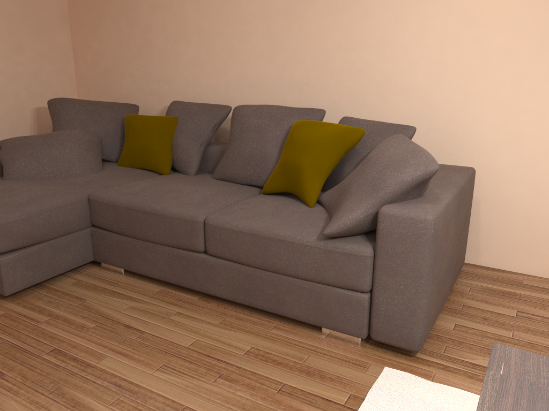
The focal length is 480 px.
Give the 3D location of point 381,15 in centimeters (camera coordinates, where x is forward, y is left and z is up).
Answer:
(338, -76, 135)

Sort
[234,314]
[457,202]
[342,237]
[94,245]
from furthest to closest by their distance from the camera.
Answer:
[94,245] → [234,314] → [457,202] → [342,237]

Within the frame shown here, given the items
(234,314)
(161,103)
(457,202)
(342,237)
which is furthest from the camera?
(161,103)

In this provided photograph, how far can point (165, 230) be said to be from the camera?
292 centimetres

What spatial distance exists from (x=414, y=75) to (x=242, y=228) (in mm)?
1737

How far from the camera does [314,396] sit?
208 cm

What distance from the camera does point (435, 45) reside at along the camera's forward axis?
3250 mm

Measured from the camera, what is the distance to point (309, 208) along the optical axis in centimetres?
279

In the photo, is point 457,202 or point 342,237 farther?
point 457,202

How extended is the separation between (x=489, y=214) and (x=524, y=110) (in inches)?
28.9

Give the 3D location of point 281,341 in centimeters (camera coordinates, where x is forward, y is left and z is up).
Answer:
(249, -4, -71)

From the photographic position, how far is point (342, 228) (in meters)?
2.30

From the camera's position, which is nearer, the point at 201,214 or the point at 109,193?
the point at 201,214

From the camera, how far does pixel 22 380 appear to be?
218 cm

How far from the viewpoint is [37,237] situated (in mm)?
2958

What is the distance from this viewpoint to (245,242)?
263 cm

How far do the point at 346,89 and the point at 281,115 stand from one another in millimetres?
616

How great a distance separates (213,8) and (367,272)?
2839mm

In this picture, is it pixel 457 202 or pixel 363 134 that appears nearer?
pixel 457 202

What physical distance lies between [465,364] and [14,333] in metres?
2.33

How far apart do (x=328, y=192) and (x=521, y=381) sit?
1.64 metres

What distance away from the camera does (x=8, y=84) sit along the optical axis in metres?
4.52

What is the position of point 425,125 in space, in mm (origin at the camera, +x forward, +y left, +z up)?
(3411, -1083, 575)
